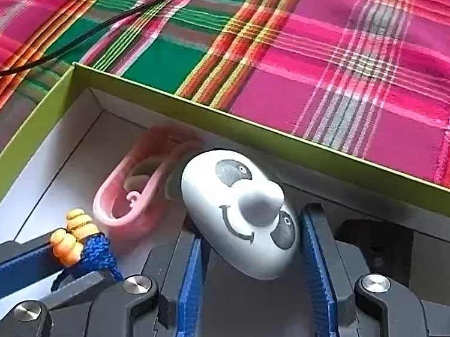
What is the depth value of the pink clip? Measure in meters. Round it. Somewhere near 0.13 meters.
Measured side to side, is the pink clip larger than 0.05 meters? No.
